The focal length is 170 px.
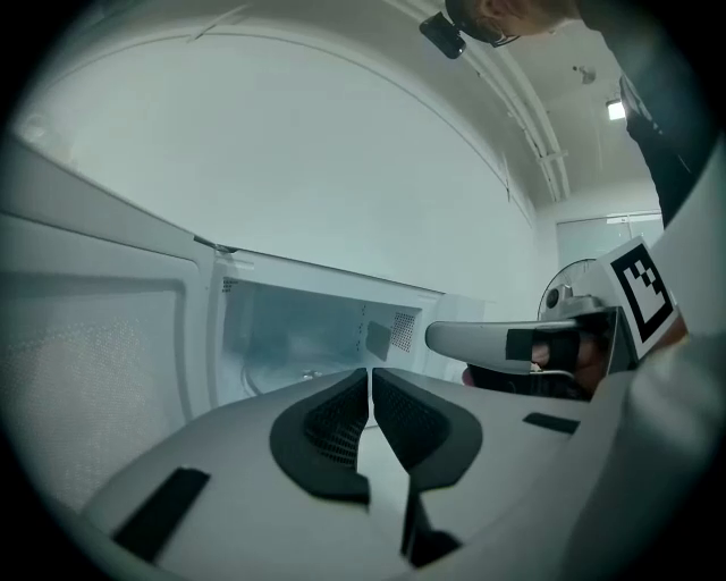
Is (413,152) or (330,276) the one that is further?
(413,152)

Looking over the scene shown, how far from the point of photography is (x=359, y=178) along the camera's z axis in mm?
547

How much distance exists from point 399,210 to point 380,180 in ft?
0.445

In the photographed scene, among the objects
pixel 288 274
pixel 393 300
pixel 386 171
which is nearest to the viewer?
pixel 288 274

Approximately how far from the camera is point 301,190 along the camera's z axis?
461mm

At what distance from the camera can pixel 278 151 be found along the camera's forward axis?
1.376 feet

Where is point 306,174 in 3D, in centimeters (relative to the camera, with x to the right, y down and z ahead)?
(-19.0, -36.3, 46.6)

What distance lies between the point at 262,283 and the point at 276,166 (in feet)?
1.560

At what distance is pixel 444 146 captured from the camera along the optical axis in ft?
2.623

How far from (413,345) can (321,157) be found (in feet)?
2.043

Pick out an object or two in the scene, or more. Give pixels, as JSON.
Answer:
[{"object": "plate", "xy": [284, 373]}]

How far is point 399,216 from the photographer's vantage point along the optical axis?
62.4 cm

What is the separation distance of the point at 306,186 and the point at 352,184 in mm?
157

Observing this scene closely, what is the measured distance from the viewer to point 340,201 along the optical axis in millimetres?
520

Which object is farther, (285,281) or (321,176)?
(321,176)

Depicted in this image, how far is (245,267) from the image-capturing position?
0.530 feet

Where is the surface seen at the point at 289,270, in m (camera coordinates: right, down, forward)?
(-0.085, -0.020, 0.178)

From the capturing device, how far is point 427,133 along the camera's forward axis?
738 millimetres
